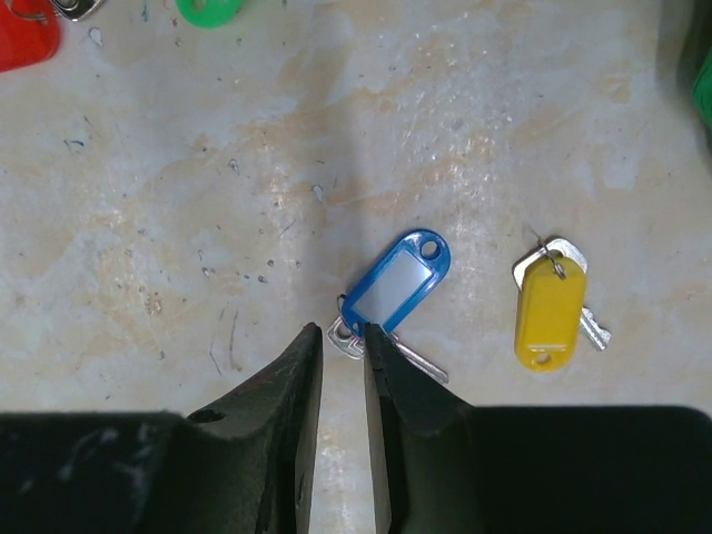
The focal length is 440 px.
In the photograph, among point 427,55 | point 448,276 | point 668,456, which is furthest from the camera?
point 448,276

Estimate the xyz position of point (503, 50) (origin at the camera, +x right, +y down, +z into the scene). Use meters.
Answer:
(0.047, -0.069, 0.136)

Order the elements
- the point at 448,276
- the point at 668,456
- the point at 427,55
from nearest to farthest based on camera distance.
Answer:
the point at 668,456 < the point at 427,55 < the point at 448,276

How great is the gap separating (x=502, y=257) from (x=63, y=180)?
159mm

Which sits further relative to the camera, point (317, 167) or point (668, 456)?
point (317, 167)

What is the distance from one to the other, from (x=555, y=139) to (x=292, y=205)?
3.65 inches

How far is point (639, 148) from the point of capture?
146mm

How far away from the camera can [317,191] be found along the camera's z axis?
0.153 m

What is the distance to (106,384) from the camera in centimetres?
18.2

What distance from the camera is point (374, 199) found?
0.503 ft

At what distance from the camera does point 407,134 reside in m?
0.146

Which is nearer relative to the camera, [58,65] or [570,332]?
[58,65]

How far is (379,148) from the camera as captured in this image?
0.484 ft

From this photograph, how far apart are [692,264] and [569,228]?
0.051 meters

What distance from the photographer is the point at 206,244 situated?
0.524 feet

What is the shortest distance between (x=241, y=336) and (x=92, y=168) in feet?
0.264

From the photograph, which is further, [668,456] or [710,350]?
[710,350]

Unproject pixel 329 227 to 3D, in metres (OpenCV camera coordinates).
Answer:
(-0.009, -0.015, 0.157)

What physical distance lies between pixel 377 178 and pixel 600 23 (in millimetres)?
83

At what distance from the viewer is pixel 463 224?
0.156 m

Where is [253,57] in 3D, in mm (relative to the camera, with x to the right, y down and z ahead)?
(-33, -68, 138)

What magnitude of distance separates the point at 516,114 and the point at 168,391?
0.563 feet

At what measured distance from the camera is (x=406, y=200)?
0.153 m
